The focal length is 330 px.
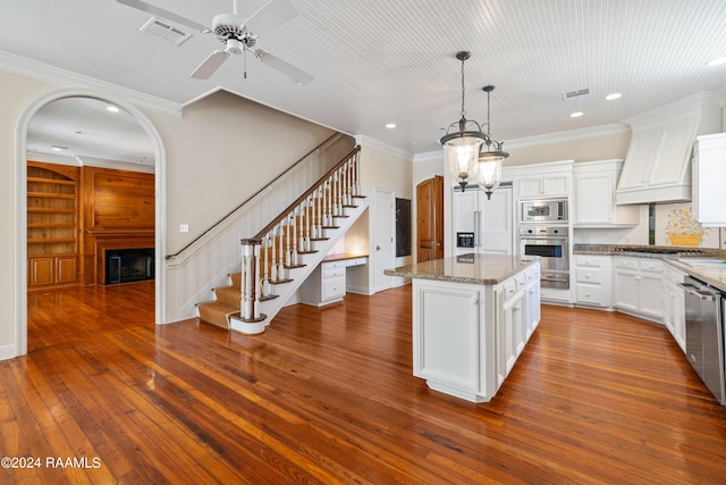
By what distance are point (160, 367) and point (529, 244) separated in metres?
5.37

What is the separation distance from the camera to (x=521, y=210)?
5559 mm

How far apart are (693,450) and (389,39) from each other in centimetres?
361

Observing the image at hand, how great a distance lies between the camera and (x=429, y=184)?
7.42 meters

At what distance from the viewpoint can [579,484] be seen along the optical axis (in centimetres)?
163

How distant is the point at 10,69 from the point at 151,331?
120 inches

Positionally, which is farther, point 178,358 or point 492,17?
point 178,358

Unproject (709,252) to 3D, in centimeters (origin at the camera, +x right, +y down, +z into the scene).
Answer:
(439, 13, 418)

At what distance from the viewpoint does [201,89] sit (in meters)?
4.01

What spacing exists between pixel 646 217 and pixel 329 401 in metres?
5.49

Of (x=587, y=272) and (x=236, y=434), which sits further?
(x=587, y=272)

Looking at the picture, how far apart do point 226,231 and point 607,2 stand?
5.01m

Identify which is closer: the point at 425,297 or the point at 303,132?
the point at 425,297

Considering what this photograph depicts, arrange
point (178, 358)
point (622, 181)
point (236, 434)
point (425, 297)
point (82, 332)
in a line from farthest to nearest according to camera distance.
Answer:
point (622, 181) > point (82, 332) > point (178, 358) > point (425, 297) > point (236, 434)

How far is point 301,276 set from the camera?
15.7 ft

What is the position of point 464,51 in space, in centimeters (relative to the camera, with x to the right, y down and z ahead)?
(97, -183, 316)

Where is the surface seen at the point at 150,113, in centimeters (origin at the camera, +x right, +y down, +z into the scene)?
(-273, -166, 423)

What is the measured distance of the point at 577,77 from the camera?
3721 millimetres

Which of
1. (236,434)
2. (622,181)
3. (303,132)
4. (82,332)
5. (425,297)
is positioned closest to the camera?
(236,434)

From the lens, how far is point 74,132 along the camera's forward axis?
5883 millimetres

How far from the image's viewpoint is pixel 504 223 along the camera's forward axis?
18.8ft

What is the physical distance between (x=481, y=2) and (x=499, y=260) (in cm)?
235

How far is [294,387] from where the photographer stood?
2648mm
